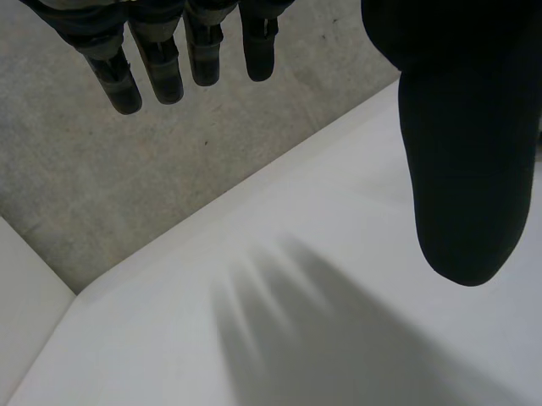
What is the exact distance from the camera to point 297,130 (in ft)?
2.216

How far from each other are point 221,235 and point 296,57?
0.408 m

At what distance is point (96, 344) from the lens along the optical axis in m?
0.352

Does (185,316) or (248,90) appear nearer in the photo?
(185,316)

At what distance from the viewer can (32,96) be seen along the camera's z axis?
1.775 ft

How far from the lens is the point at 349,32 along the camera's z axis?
0.665m

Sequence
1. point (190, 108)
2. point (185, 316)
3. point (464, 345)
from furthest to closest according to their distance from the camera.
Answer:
point (190, 108) > point (185, 316) > point (464, 345)

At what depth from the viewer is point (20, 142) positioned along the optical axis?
21.58 inches

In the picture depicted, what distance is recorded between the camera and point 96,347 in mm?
346

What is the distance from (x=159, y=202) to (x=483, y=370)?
582 millimetres

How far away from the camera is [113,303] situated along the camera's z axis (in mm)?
439

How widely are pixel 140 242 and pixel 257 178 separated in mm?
256

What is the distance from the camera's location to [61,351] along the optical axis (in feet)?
1.309

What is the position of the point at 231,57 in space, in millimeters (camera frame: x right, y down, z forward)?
(-75, -276, 614)

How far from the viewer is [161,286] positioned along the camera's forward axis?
393mm

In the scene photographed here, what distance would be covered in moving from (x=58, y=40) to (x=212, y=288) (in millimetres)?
507

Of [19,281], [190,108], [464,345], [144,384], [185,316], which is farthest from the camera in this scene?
[190,108]

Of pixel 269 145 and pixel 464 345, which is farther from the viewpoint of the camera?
pixel 269 145

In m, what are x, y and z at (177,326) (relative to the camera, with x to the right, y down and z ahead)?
(-0.081, 0.104, 0.283)

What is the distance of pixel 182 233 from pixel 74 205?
0.209 m

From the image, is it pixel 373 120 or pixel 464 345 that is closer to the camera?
pixel 464 345

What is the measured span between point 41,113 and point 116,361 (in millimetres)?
459

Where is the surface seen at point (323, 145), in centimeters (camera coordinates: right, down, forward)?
(8.6, -10.1, 56.0)
